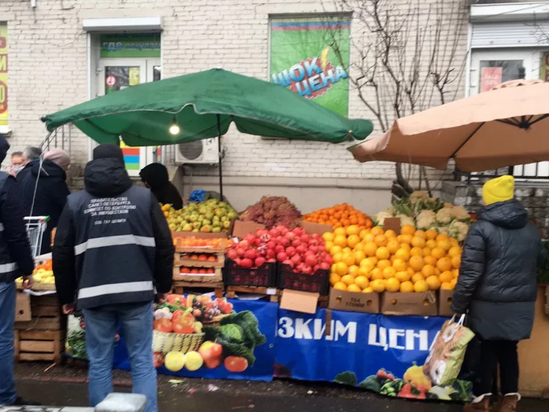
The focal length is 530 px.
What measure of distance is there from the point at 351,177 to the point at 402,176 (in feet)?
2.65

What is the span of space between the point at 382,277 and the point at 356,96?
15.5ft

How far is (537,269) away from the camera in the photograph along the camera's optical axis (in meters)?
4.37

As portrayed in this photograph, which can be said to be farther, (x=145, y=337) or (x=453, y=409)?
(x=453, y=409)

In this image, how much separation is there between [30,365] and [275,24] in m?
6.38

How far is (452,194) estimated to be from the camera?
7687mm

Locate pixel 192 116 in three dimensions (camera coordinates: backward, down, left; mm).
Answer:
(-6283, -1067, 985)

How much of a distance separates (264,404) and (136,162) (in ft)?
20.5

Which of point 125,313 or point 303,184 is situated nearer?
point 125,313

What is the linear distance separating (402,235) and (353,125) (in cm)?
116

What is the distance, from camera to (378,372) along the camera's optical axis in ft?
14.6

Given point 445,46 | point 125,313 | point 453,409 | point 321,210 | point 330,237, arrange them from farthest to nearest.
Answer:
1. point 445,46
2. point 321,210
3. point 330,237
4. point 453,409
5. point 125,313

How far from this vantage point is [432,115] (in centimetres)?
372

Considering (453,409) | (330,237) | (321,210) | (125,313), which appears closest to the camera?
(125,313)

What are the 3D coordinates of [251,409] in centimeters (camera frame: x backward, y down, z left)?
(-416, 160, 18)

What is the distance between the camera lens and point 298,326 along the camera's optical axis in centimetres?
461

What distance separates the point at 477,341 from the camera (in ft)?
12.8

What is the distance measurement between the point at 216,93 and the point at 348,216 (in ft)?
6.65

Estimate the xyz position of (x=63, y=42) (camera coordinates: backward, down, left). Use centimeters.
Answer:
(-898, -282, 364)

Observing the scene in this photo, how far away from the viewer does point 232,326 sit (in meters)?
4.65

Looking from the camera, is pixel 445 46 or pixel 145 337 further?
pixel 445 46

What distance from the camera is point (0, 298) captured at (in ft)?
12.0

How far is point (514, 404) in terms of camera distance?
3.95 m
